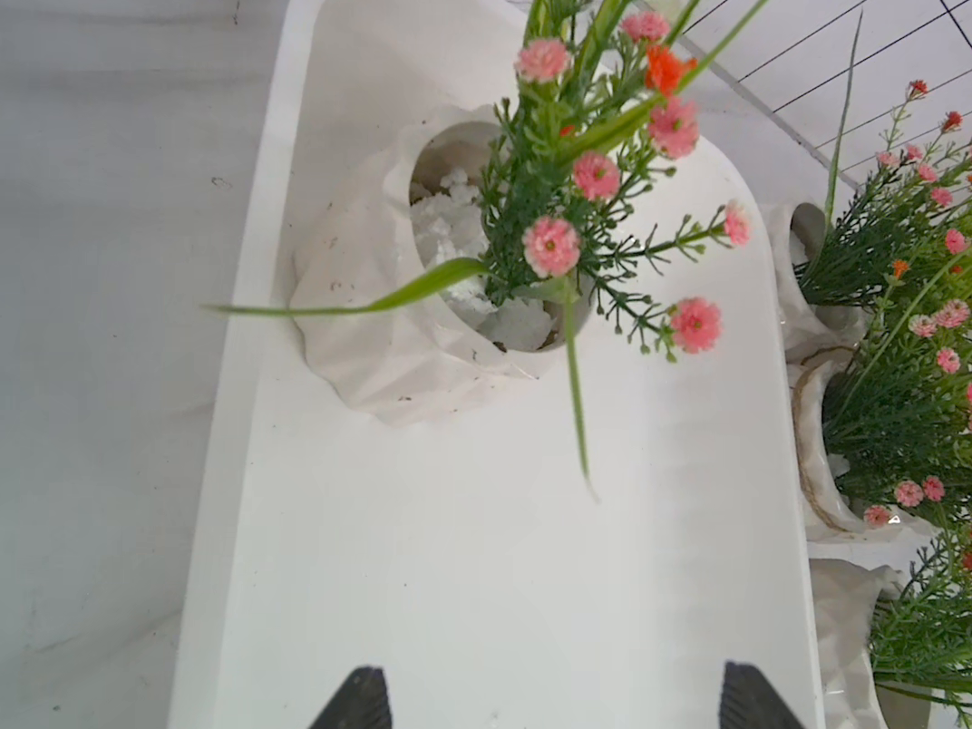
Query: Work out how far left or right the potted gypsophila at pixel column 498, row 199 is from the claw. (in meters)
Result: left 0.010
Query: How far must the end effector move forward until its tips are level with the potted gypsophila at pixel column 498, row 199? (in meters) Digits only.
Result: 0.085
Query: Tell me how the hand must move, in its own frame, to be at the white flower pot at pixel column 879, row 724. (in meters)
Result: right 0.152, down 0.179, forward 0.111
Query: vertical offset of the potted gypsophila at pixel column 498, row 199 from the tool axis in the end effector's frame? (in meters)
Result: up 0.051
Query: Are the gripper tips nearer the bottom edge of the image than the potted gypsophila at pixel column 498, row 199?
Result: yes
